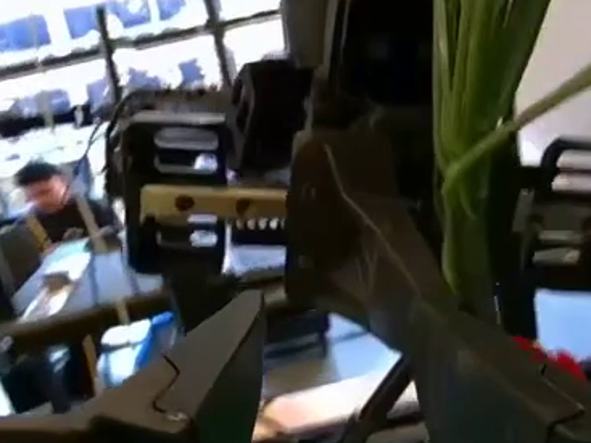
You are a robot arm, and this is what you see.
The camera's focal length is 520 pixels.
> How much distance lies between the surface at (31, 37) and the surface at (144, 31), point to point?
About 0.66 m.
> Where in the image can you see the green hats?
The camera can't see the green hats from here.
